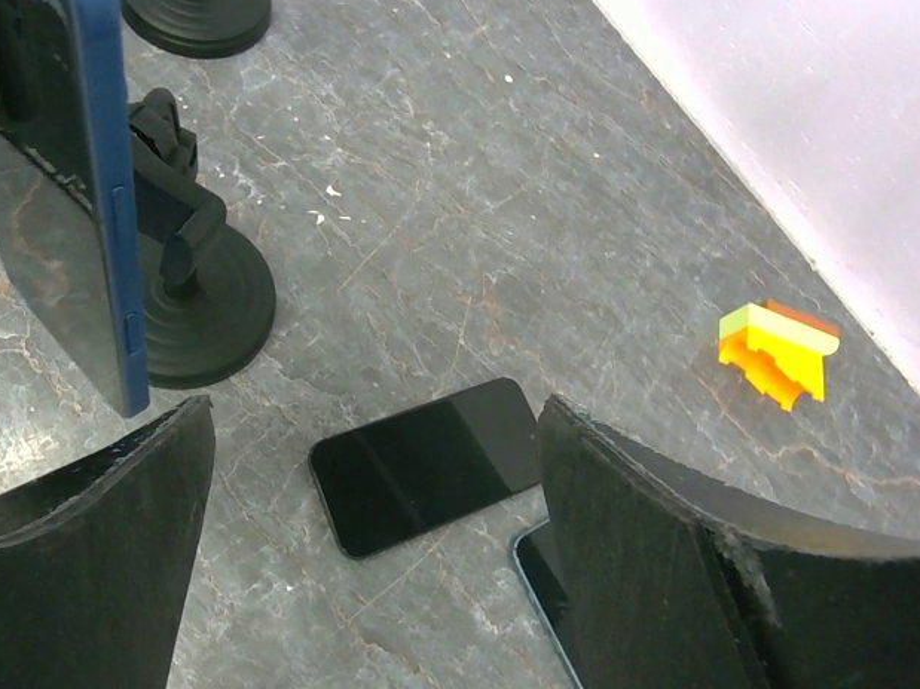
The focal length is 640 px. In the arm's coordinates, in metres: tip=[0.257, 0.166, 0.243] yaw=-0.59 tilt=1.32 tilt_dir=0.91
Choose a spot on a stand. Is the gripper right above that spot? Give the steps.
Stand: pixel (201, 296)
Going straight down, the gripper lands at: (266, 532)
Gap right in the picture ≈ -0.050 m
Gap up in the picture ≈ 0.132 m
Picture right, in the arm's axes = (cos(yaw), sin(yaw)) = (cos(-0.59), sin(-0.59)) = (0.831, -0.556)
Picture up, in the arm's axes = (-sin(yaw), cos(yaw)) = (0.556, 0.831)
Move = gap right × picture right + gap up × picture up = -0.050 × (0.831, -0.556) + 0.132 × (0.556, 0.831) = (0.032, 0.137) m
New position = tip + move = (0.257, 0.166) + (0.032, 0.137) = (0.289, 0.303) m
Distance to move = √(0.032² + 0.137²) = 0.141 m
Lined up (within 0.02 m)? 0.141 ≥ 0.02, so no
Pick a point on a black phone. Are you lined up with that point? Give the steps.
Black phone: pixel (430, 464)
Going straight down, the gripper lands at: (266, 532)
Gap right in the picture ≈ 0.094 m
Gap up in the picture ≈ 0.043 m
Picture right, in the arm's axes = (cos(yaw), sin(yaw)) = (cos(-0.59), sin(-0.59)) = (0.831, -0.556)
Picture up, in the arm's axes = (-sin(yaw), cos(yaw)) = (0.556, 0.831)
Move = gap right × picture right + gap up × picture up = 0.094 × (0.831, -0.556) + 0.043 × (0.556, 0.831) = (0.102, -0.017) m
New position = tip + move = (0.257, 0.166) + (0.102, -0.017) = (0.359, 0.149) m
Distance to move = √(0.102² + (-0.017)²) = 0.103 m
Lined up (within 0.02 m)? 0.103 ≥ 0.02, so no
